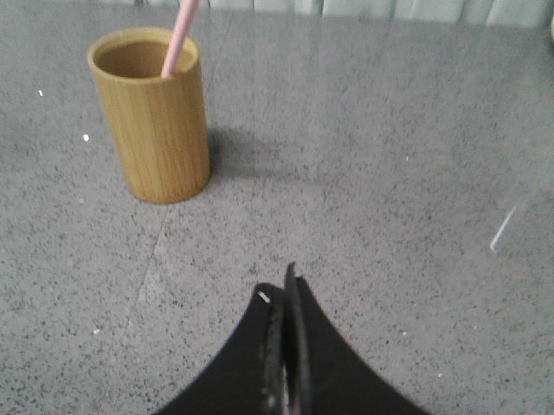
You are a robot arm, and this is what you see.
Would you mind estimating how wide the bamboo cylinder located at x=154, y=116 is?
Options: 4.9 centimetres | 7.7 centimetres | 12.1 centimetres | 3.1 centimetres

7.7 centimetres

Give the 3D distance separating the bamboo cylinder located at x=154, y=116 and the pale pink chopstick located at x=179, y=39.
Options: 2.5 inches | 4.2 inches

2.5 inches

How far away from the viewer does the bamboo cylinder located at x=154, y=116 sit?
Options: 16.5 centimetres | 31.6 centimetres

31.6 centimetres

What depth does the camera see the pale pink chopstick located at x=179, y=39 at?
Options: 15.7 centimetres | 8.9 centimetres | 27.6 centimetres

27.6 centimetres

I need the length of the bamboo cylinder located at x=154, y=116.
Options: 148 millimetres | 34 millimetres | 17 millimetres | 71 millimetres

148 millimetres

